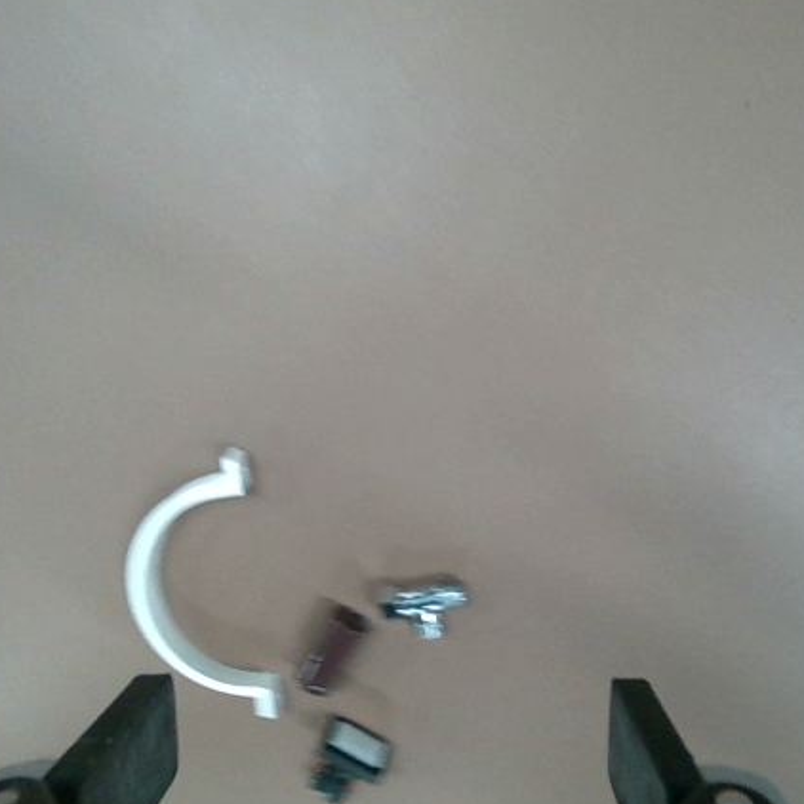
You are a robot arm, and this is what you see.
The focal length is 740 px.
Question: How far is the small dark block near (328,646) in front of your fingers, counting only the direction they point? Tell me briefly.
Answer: About 353 mm along the axis.

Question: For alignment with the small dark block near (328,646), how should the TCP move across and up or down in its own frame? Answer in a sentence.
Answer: You'd move 69 mm left and 116 mm down.

